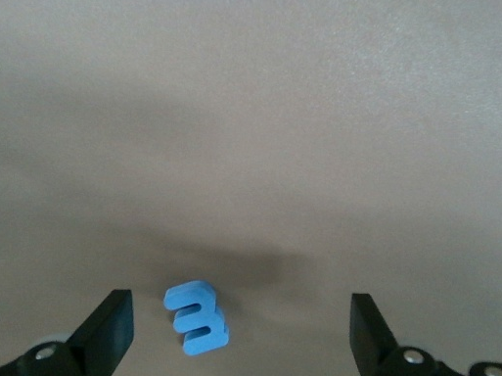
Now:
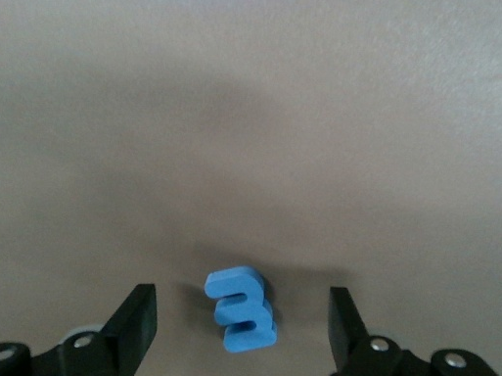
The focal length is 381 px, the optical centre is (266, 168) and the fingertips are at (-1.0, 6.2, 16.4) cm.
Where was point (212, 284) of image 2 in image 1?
[171, 298]
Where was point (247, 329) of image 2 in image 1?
[203, 334]
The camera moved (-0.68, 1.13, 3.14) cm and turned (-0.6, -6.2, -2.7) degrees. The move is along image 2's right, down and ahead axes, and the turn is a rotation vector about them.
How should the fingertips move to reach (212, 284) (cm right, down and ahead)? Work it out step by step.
In image 1: (171, 298)
Lens distortion: small
Corrected for the turn = (171, 298) rotated by (0.6, 6.2, 2.7) degrees = (208, 287)
Shift in x = 208 - 212 = -4 px, too small to triangulate
Depth by eye ≈ 15.8 cm
Right of the camera = (x - centre x) × depth / focal length = (212 - 266) × 15.8 / 381 = -2.2 cm
Down from the camera = (y - centre y) × depth / focal length = (284 - 168) × 15.8 / 381 = 4.8 cm
Offset = (right, down, depth) - fingertips = (-2.2, 4.8, 15.8) - (-1.0, 6.2, 16.4) = (-1.2, -1.4, -0.6) cm
Between the fingers? maybe
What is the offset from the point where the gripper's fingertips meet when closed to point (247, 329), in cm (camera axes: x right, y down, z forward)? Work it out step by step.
In image 1: (203, 334)
Lens distortion: small
Corrected for the turn = (203, 334) rotated by (0.6, 6.2, 2.7) degrees = (237, 325)
Shift in x = 237 - 247 = -10 px
Pixels from centre = 237 - 266 = -29 px
Depth = (focal length × move right - pixels from centre × move ahead) / shift = (381 × (-0.68) - (-29) × 3.14) / (-10) = (-259.08 - (-91.06)) / (-10) = -168.02 / (-10) = 16.8 cm
Right of the camera = (x - centre x) × depth / focal length = (247 - 266) × 16.8 / 381 = -0.8 cm
Down from the camera = (y - centre y) × depth / focal length = (329 - 168) × 16.8 / 381 = 7.1 cm
Offset = (right, down, depth) - fingertips = (-0.8, 7.1, 16.8) - (-1.0, 6.2, 16.4) = (0.2, 0.9, 0.4) cm
Between the fingers? yes
